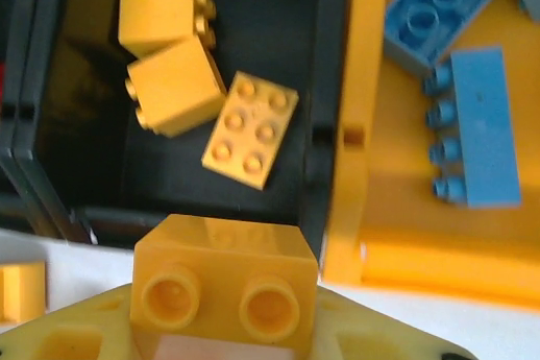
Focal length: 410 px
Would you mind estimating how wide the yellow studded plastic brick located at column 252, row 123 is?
About 0.031 metres.

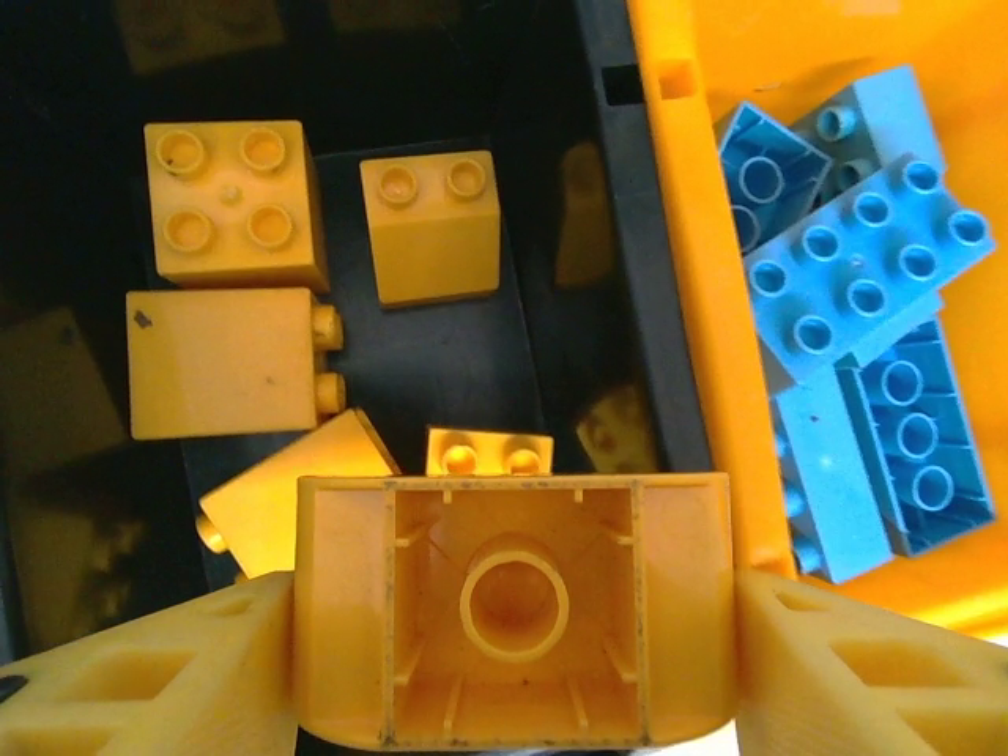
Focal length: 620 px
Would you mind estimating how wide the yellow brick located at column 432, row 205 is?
About 0.030 metres.

